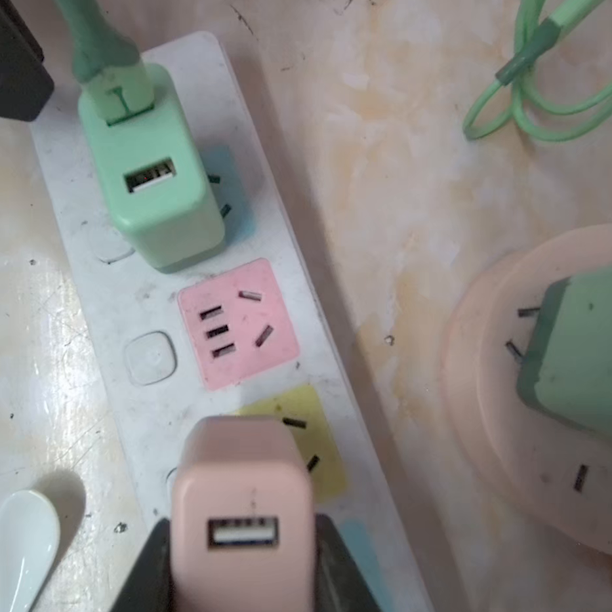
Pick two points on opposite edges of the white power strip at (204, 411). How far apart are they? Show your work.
True span ≈ 7.6 cm
Edges: (122, 443), (340, 361)
Span in the image = sqrt((340 - 122)^2 + (443 - 361)^2) = 233 px
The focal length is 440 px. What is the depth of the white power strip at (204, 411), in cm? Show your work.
Depth = focal length * true span / span in the image = 440 * 7.6 / 233 = 14.4 cm
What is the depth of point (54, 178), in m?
0.159
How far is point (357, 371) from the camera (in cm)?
17.5
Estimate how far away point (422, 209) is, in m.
0.183
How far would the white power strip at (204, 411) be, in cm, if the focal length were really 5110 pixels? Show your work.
Depth = focal length * true span / span in the image = 5110 * 7.6 / 233 = 166.7 cm
